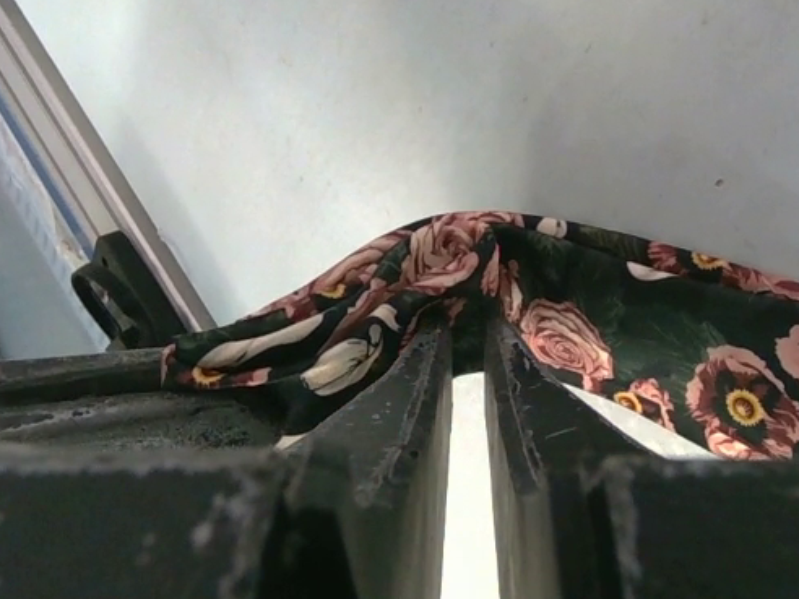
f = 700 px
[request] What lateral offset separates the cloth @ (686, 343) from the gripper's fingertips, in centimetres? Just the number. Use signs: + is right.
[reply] +4.1
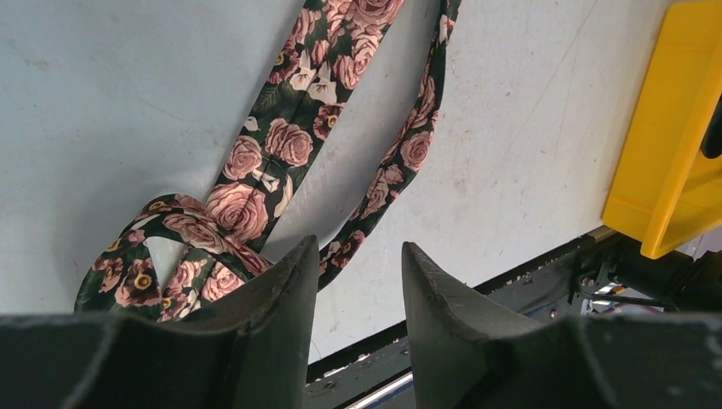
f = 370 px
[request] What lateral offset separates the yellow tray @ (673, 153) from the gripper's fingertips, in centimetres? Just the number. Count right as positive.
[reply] +28.8
